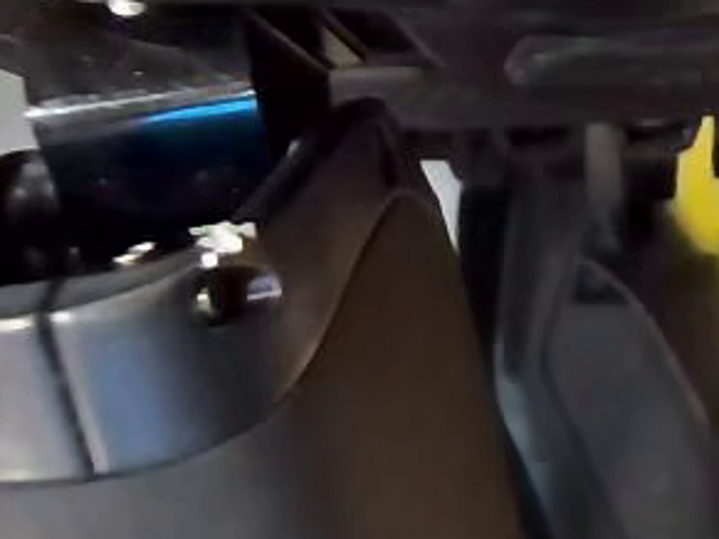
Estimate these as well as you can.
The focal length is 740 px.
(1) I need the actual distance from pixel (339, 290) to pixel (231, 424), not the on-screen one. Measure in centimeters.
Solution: approx. 1.5cm
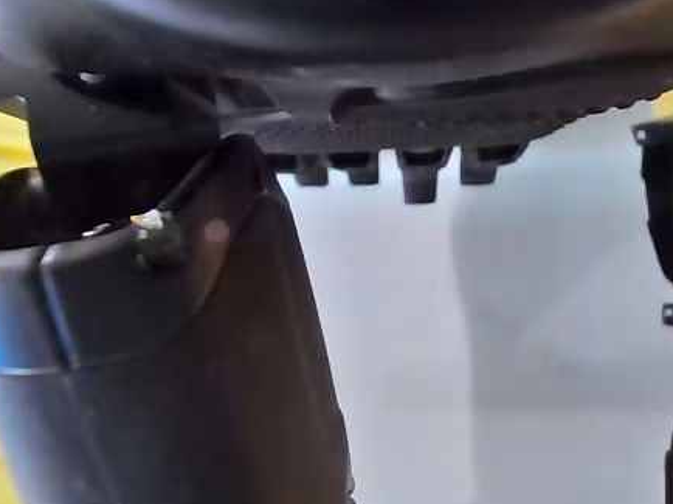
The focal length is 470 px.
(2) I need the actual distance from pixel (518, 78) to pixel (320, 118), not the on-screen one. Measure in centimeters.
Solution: approx. 3.3cm
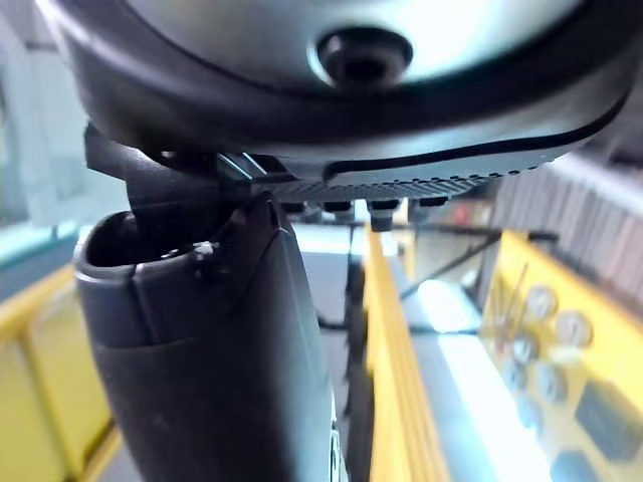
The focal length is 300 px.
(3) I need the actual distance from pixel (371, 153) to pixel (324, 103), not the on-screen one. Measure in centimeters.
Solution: approx. 1.3cm
